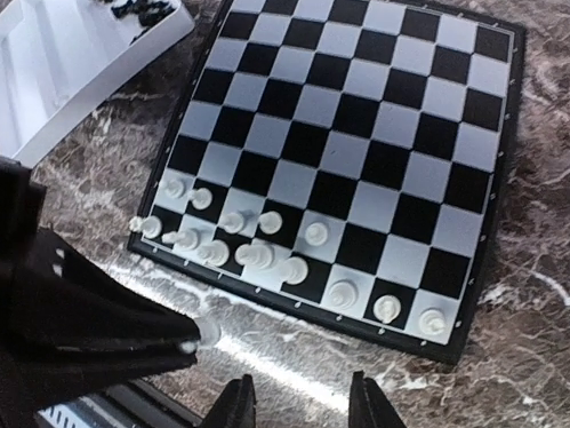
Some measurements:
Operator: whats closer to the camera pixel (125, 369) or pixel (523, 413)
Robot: Pixel (125, 369)
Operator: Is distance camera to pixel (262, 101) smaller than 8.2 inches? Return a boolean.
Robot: False
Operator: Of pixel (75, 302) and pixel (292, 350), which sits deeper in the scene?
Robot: Pixel (292, 350)
